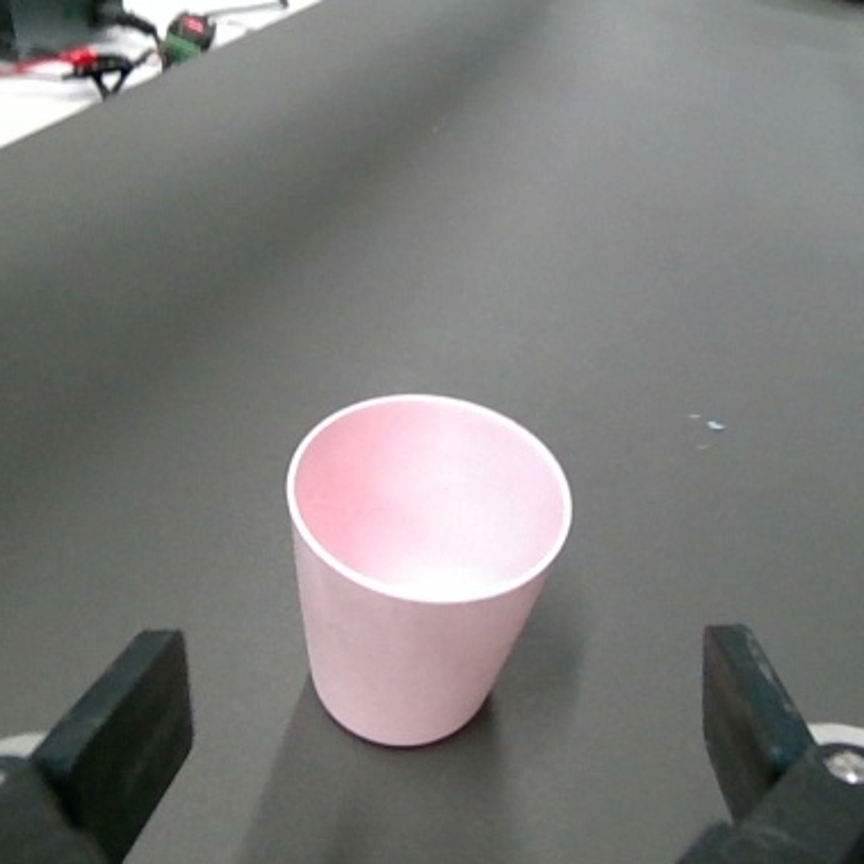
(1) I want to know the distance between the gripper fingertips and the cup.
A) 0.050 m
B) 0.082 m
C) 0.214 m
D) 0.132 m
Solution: D) 0.132 m
